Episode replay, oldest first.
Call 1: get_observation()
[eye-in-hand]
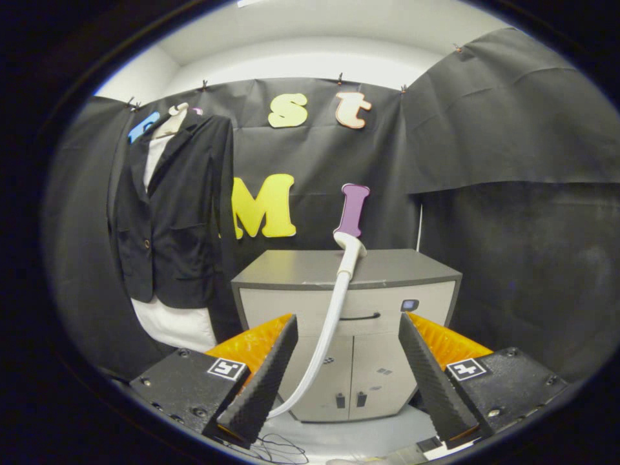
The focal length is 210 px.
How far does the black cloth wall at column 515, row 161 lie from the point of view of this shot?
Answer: 0.279 m from the camera.
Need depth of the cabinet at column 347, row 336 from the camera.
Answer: Estimated at 0.420 m.
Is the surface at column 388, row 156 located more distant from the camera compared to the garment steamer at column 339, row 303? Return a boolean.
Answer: true
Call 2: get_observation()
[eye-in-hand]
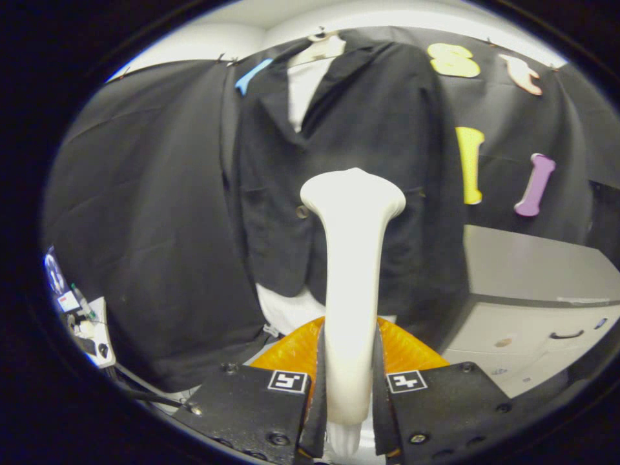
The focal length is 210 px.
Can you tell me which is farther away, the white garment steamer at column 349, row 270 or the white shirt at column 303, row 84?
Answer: That's the white shirt.
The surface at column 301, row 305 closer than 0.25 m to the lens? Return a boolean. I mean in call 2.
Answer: false
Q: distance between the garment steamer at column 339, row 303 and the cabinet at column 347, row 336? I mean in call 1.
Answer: Somewhere around 0.151 m.
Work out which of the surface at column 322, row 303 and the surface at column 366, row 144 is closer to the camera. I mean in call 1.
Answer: the surface at column 322, row 303
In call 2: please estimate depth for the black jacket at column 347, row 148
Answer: I'd say 0.282 m.
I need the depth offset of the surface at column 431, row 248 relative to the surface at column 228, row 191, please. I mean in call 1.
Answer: It's 0.260 m farther away.
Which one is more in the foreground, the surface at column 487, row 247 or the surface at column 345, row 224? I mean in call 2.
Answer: The surface at column 345, row 224, by the look of it.
